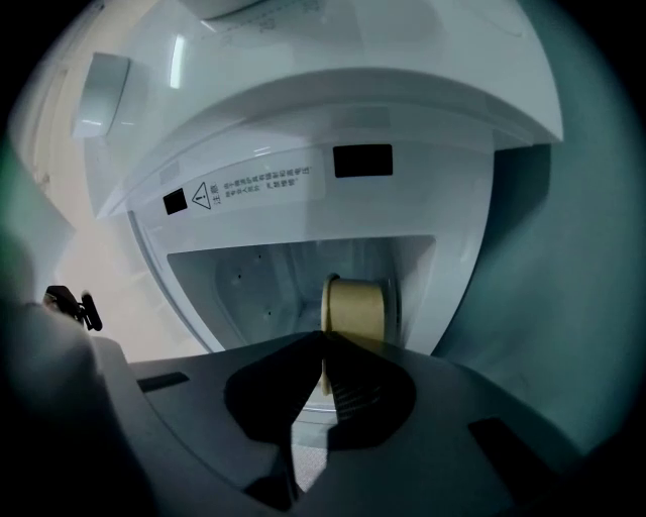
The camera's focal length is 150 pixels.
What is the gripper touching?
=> The rim of a tan cup-like object
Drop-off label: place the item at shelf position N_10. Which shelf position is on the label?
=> The label gives shelf position N_10.
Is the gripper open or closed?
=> Nearly closed, with its tips together
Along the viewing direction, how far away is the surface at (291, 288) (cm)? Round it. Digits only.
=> 39
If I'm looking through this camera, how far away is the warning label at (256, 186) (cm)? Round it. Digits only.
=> 6
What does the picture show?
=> A wide-angle view of a black-fingered gripper reaching a tan, cup-like object in the recess of a glossy white machine, beside a teal surface.
